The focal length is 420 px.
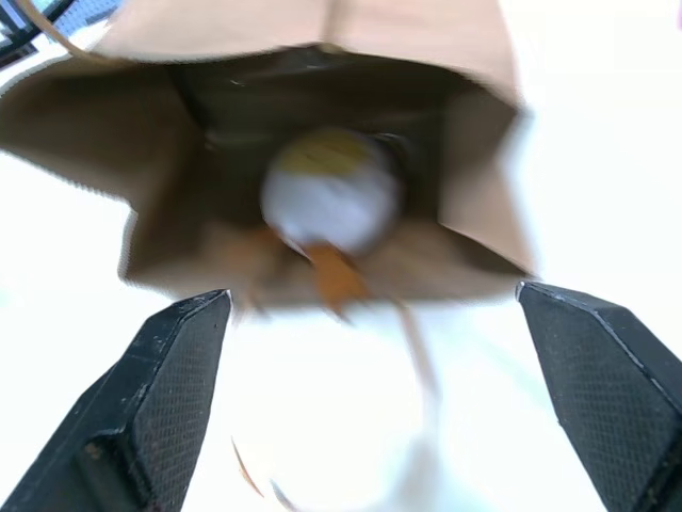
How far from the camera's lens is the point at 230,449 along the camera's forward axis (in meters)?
0.177

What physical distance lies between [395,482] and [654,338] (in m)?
0.123

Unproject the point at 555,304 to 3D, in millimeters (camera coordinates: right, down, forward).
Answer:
(45, 10, 86)

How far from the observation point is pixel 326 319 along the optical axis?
20.6cm

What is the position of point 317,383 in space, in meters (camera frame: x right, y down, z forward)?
(-0.008, 0.058, 0.189)

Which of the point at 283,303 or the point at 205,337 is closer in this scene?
the point at 205,337

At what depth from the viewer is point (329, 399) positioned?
0.603ft

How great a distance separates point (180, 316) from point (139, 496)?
0.029 meters

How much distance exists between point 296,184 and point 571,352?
146 mm

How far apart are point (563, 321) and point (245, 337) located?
0.507 ft

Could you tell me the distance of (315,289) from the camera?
209mm

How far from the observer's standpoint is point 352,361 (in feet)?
0.630

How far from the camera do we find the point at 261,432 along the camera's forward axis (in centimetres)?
18.0

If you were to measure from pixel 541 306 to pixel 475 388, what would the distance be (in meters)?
0.094

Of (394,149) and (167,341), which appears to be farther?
(394,149)

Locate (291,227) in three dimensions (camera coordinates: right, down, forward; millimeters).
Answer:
(-21, -13, 200)

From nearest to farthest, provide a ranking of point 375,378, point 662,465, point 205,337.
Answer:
1. point 662,465
2. point 205,337
3. point 375,378

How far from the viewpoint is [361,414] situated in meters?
0.178

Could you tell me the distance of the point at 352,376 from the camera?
0.618ft

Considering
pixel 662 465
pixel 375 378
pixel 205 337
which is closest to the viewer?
pixel 662 465

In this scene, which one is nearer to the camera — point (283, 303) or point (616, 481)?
point (616, 481)

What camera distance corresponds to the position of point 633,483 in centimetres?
6.4

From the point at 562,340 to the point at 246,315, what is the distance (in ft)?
0.519
